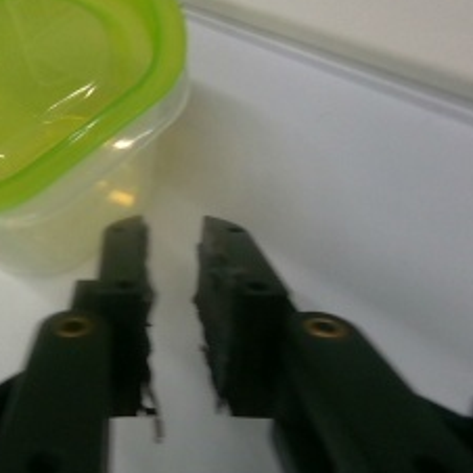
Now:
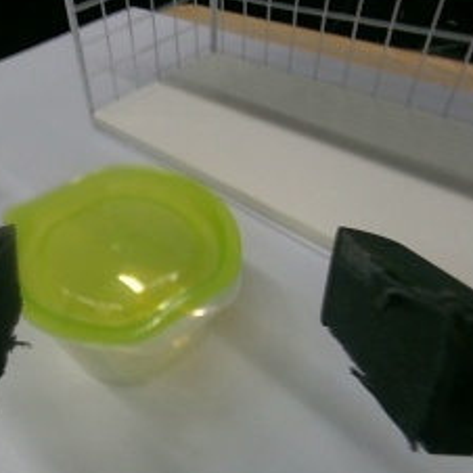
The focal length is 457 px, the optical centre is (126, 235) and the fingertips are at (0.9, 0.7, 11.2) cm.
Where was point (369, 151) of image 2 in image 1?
out of view
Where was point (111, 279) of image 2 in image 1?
out of view
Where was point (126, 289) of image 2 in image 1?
[14, 126]
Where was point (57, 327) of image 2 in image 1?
out of view
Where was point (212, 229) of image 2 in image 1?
[138, 13]
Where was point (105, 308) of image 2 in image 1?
out of view
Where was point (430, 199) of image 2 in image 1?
out of view
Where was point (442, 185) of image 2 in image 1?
out of view
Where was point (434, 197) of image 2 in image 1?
out of view
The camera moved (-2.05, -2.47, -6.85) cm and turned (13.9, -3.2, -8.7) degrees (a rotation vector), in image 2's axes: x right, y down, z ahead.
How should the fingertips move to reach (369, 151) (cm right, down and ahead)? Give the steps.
Match in image 1: out of view, so can't triangulate
Depth: about 30.1 cm
Right of the camera = (x - centre x) * depth / focal length = (369 - 126) * 30.1 / 457 = 16.0 cm
Down from the camera = (y - centre y) * depth / focal length = (151 - 235) * 30.1 / 457 = -5.5 cm
From the fingertips = (right, down, depth) - fingertips = (16.0, -5.5, 30.1) - (0.9, 0.7, 11.2) = (15.1, -6.2, 18.9) cm
Would the fingertips close on that exact spot? no
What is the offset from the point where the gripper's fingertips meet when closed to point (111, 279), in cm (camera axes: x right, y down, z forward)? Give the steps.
Match in image 1: out of view, so can't triangulate
Depth: about 19.3 cm
Right of the camera = (x - centre x) * depth / focal length = (111 - 126) * 19.3 / 457 = -0.6 cm
Down from the camera = (y - centre y) * depth / focal length = (279 - 235) * 19.3 / 457 = 1.9 cm
From the fingertips = (right, down, depth) - fingertips = (-0.6, 1.9, 19.3) - (0.9, 0.7, 11.2) = (-1.5, 1.2, 8.1) cm
Would the fingertips close on that exact spot? no
